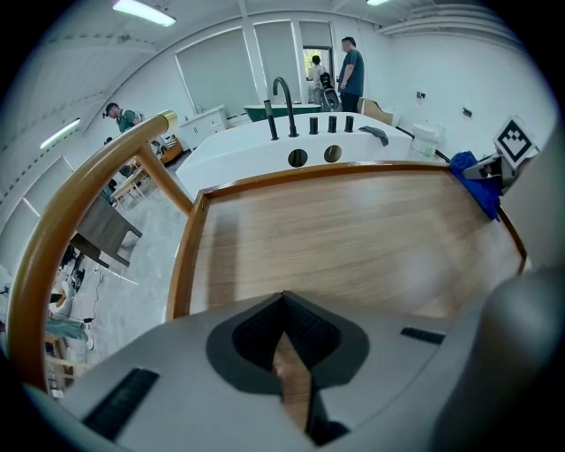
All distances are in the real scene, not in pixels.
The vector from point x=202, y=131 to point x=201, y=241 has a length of 135 in.
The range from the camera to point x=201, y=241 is 6 in.
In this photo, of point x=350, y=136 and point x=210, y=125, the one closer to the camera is point x=350, y=136.
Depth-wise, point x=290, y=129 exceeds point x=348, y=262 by 18 in.
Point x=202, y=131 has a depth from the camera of 91 in.
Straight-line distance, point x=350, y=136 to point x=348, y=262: 30 in.
